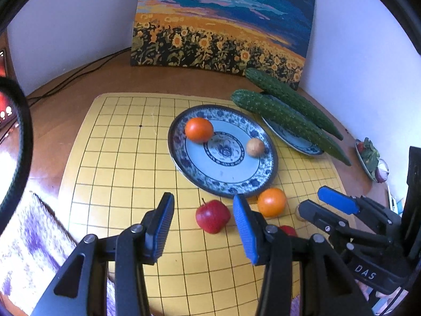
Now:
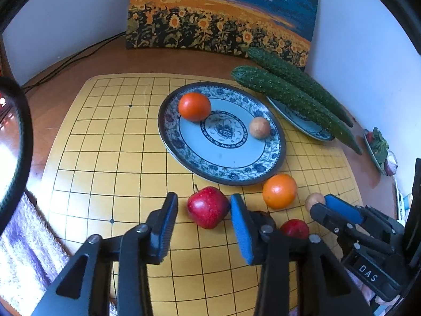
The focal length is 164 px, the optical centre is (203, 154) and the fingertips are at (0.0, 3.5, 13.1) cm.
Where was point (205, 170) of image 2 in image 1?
[209, 185]
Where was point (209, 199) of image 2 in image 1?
[214, 209]
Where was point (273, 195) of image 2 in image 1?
[266, 206]
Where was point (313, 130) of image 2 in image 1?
[304, 145]
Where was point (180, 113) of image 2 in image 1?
[186, 135]
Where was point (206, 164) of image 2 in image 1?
[210, 180]
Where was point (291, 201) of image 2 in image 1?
[282, 210]
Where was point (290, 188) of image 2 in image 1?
[281, 199]
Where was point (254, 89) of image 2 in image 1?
[251, 110]
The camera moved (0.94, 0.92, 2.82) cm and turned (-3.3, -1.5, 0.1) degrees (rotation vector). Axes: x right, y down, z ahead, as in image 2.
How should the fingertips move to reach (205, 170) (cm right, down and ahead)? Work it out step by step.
Match in image 1: (209, 185)
Lens distortion: small
Corrected for the turn = (209, 185) rotated by (3.3, 1.5, -0.1) degrees = (213, 175)
Parallax in x = 213 - 205 = 8 px, too small to triangulate
Depth ≈ 14.7 cm
Right of the camera = (x - centre x) × depth / focal length = (205 - 203) × 14.7 / 164 = 0.2 cm
Down from the camera = (y - centre y) × depth / focal length = (170 - 154) × 14.7 / 164 = 1.4 cm
Offset = (right, down, depth) - fingertips = (0.2, 1.4, 14.7) - (0.0, 3.5, 13.1) = (0.2, -2.1, 1.6) cm
Is that point where the fingertips would close? no
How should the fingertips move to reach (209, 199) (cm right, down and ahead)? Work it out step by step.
Match in image 1: (214, 209)
Lens distortion: small
Corrected for the turn = (214, 209) rotated by (3.3, 1.5, -0.1) degrees = (218, 199)
Parallax in x = 218 - 209 = 9 px, too small to triangulate
Depth ≈ 11.1 cm
Right of the camera = (x - centre x) × depth / focal length = (209 - 203) × 11.1 / 164 = 0.4 cm
Down from the camera = (y - centre y) × depth / focal length = (199 - 154) × 11.1 / 164 = 3.0 cm
Offset = (right, down, depth) - fingertips = (0.4, 3.0, 11.1) - (0.0, 3.5, 13.1) = (0.4, -0.5, -2.0) cm
Is that point where the fingertips would close? yes
